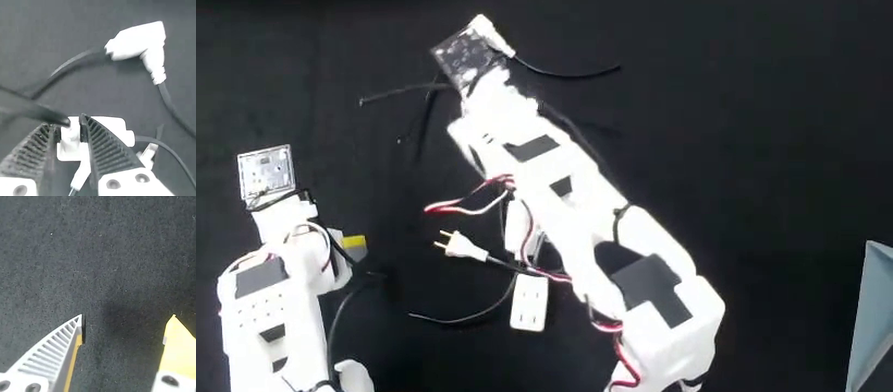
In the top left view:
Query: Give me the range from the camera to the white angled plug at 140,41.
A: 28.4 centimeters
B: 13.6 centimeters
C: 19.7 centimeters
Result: C
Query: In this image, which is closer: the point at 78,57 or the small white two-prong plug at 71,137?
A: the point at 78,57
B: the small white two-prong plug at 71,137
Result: B
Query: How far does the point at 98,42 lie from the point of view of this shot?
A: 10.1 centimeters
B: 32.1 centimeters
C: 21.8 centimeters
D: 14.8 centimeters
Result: C
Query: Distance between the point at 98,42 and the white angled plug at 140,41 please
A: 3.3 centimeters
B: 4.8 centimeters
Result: B
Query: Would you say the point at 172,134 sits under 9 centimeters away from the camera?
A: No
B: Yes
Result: A
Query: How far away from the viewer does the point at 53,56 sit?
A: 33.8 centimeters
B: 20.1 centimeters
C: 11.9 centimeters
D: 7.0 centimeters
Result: B
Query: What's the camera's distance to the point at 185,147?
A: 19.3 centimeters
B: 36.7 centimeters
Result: A
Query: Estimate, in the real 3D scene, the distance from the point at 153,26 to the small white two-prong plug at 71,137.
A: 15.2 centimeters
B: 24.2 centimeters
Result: A
